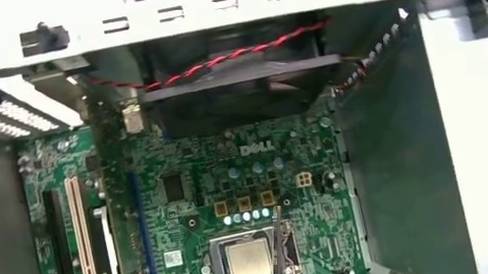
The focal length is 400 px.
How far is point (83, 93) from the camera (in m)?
0.237
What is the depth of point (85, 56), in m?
0.162
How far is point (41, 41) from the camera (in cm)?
15.5
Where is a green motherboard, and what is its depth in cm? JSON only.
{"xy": [154, 224], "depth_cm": 30.9}
